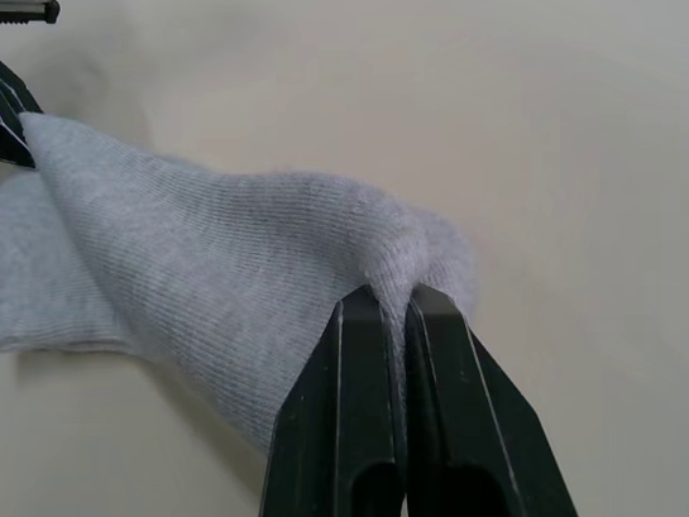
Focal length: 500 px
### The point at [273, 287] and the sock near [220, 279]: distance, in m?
0.015 metres

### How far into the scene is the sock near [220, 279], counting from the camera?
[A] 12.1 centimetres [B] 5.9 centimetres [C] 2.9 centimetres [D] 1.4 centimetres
[A] 12.1 centimetres

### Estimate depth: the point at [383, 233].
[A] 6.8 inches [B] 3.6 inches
[B] 3.6 inches

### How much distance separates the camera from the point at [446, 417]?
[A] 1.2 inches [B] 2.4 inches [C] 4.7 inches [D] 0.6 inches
[B] 2.4 inches

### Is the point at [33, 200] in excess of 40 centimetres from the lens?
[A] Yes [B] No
[B] No

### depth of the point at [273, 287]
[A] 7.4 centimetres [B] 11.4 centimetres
[B] 11.4 centimetres

